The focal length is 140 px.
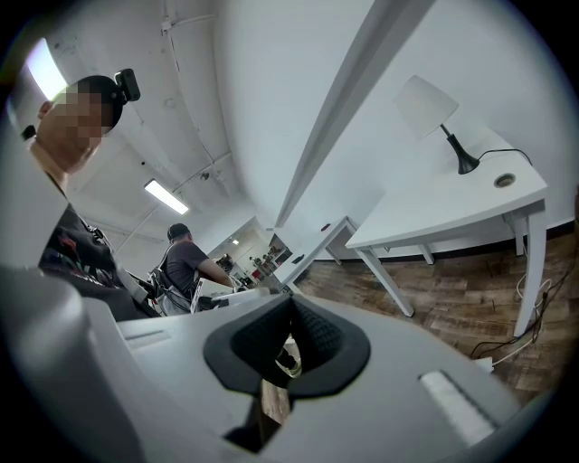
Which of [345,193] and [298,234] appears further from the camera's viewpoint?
[298,234]

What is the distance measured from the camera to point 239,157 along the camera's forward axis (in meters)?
2.386

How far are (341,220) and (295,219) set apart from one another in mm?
1331

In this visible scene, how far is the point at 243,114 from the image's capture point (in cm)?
132.8

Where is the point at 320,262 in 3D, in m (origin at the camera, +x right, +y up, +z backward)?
(0.673, -0.791, -3.128)

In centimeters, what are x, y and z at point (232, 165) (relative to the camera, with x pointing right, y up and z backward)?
(-142.6, 152.6, -291.0)

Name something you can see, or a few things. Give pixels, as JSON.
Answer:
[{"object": "lamp", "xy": [435, 112]}]

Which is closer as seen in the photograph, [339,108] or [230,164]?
[339,108]

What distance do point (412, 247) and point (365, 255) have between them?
0.749 meters

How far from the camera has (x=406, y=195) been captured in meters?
0.569

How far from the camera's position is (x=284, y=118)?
3.210ft

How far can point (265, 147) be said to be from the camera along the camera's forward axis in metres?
1.511

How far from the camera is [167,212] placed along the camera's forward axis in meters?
2.697

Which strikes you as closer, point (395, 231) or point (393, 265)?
point (395, 231)

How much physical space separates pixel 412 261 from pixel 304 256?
1.099 meters

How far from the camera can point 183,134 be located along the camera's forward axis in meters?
1.568

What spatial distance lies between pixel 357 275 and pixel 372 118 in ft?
5.594

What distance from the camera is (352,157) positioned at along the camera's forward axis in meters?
0.955
